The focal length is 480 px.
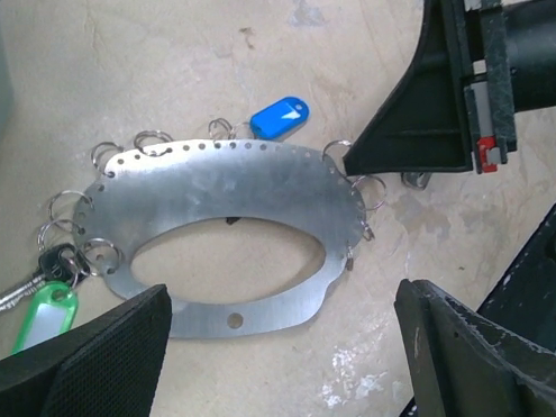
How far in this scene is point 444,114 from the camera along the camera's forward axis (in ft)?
0.852

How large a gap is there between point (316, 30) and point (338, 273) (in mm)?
190

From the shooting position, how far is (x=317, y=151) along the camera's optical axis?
0.312 meters

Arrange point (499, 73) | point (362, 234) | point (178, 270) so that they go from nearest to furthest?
point (499, 73) < point (178, 270) < point (362, 234)

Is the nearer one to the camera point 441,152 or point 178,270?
point 441,152

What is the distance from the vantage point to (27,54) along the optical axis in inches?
12.04

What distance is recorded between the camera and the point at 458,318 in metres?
0.108

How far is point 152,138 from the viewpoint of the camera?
31.0 centimetres

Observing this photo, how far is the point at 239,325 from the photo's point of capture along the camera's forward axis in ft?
0.959

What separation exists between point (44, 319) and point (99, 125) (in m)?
0.118

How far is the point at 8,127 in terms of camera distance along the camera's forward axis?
0.951 ft

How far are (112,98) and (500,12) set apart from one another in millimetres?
229

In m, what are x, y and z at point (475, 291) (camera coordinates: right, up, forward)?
(0.145, -0.061, 0.341)

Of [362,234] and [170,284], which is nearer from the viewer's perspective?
[170,284]

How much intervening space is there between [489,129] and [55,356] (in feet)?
0.719

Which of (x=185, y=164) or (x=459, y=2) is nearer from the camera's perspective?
(x=459, y=2)

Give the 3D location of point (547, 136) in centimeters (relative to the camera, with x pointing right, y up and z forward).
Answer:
(23.8, 6.3, 40.5)

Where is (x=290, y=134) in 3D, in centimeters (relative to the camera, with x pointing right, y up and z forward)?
(0.9, 5.1, 33.6)

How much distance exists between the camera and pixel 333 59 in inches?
14.41

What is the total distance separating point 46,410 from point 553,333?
0.363 meters

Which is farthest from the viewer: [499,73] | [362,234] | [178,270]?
[362,234]

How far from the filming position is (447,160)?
0.269 meters

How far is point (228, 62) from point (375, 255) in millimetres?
169
